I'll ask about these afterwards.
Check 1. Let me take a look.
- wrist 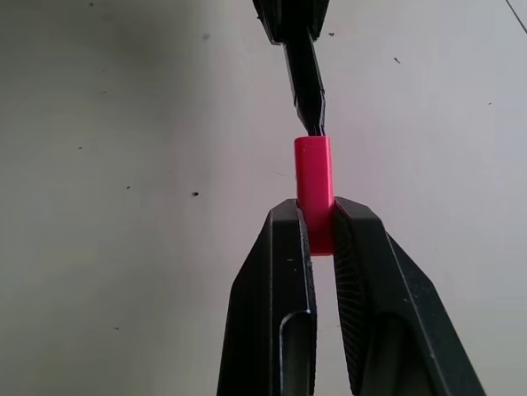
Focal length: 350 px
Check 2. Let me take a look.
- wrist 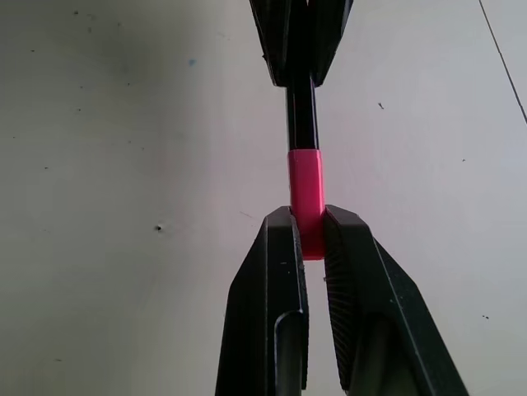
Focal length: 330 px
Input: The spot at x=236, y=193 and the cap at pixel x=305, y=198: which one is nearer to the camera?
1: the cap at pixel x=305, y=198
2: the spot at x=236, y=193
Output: 1
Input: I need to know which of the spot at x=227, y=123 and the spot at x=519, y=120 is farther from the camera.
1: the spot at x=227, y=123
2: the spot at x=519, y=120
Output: 2
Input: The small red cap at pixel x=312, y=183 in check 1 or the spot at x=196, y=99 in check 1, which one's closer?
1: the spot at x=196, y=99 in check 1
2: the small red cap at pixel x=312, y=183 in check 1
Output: 2
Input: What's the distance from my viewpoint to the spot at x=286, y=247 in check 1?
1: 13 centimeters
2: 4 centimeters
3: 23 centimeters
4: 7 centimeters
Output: 4
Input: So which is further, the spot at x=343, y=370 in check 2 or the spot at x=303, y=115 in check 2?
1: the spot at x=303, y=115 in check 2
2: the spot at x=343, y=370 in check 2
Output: 1
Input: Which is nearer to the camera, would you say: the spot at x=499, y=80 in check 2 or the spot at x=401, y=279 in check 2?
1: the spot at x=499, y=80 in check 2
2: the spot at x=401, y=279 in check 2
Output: 2
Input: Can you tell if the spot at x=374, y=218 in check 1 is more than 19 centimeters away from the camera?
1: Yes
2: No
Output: 2
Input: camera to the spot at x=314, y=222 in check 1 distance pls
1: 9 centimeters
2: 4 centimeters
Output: 1
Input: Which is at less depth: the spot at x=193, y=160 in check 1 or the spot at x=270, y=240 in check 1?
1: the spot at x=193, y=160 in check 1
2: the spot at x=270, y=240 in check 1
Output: 2
